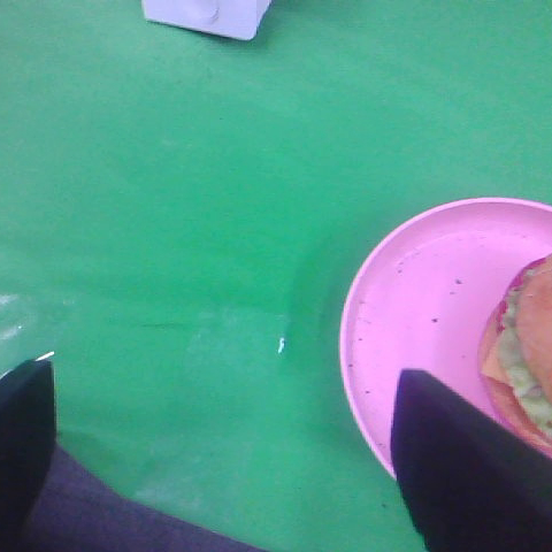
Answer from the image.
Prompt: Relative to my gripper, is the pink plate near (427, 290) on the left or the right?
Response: Right, as far as I can tell.

